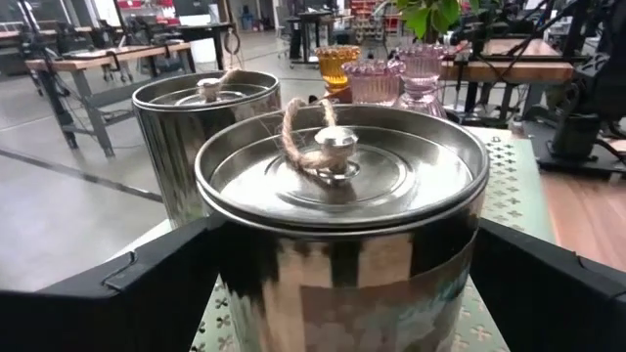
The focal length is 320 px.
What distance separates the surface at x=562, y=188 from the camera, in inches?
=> 21.1
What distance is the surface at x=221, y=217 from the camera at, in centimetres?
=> 8.0
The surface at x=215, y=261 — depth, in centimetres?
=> 9.7
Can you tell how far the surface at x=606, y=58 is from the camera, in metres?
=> 0.442
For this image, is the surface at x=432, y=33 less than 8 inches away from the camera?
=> no
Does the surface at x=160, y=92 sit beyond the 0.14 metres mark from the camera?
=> yes
